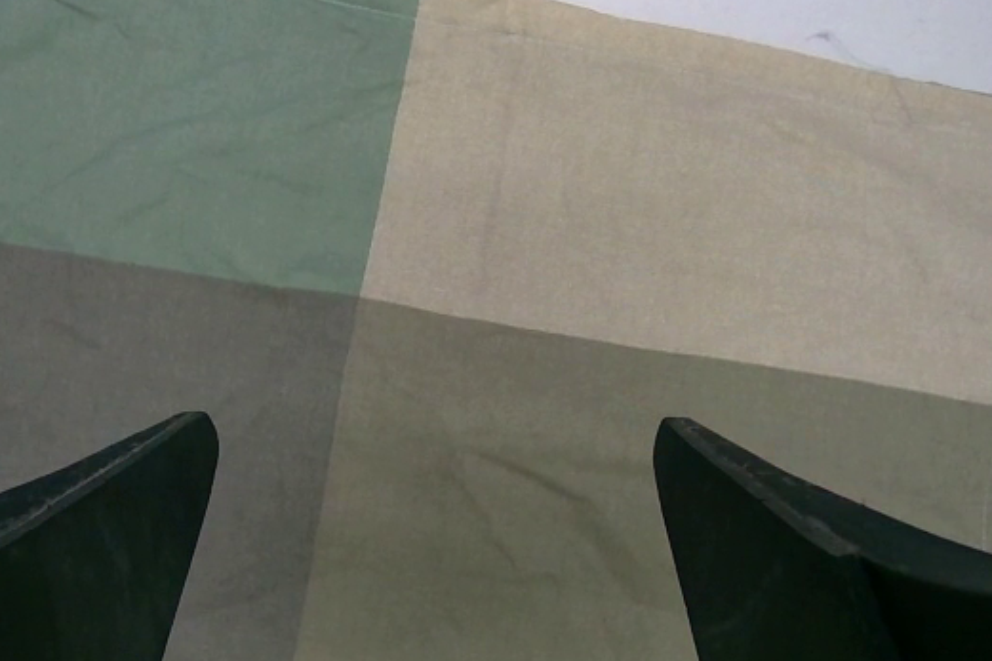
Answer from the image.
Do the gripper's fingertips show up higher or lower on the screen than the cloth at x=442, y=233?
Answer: lower
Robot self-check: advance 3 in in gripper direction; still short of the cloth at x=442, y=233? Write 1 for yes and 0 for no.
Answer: 1
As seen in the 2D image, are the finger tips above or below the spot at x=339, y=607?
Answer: above
